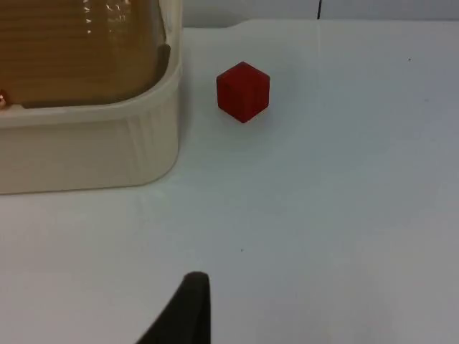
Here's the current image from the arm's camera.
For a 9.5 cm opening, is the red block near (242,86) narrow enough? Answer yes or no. Yes
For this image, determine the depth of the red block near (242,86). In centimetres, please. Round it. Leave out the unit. 54
